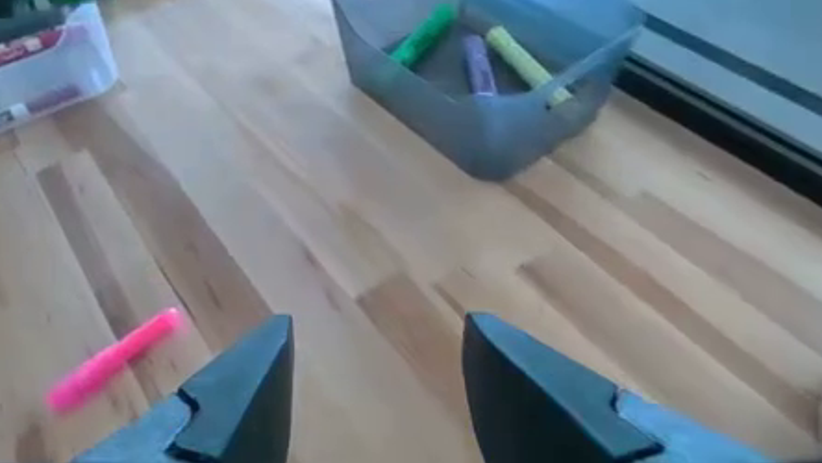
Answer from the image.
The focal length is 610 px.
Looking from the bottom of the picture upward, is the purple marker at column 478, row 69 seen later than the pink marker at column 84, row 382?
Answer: Yes
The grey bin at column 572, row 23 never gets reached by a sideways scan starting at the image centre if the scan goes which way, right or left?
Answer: Left
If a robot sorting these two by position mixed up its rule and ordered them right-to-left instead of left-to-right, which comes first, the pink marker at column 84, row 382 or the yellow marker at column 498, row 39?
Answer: The yellow marker
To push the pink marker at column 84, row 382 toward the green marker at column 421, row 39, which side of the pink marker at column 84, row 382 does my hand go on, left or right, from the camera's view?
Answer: Left
